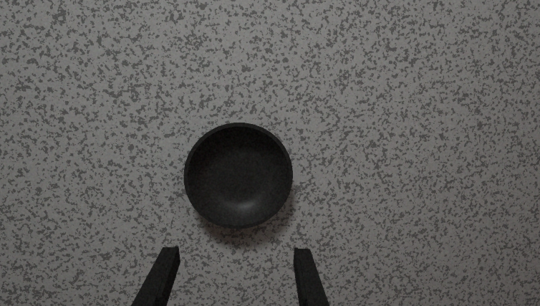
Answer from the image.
How far is it from the bowl at <238, 175> over to point <126, 245>? No need to be exact.
=> Around 11 cm, point to point.
Camera-to-bowl at <238, 175> range? No need to be exact.
=> The bowl at <238, 175> sits about 25 cm away.
Is point <430, 209> further away from the camera than point <23, 40>?
=> Yes.
Please report the distance between the lens and point <169, 303>. No need to be exact.
=> 26 cm.
Estimate the real-world distance between point <430, 209> and point <267, 90>. No need to be exact.
=> Somewhere around 19 cm.
Along the viewing direction, how far away is point <418, 124>? No need to be exact.
=> Point <418, 124> sits about 27 cm away.
What depth would a depth sensor at the camera report for point <126, 245>? No need to be exact.
=> Around 25 cm.
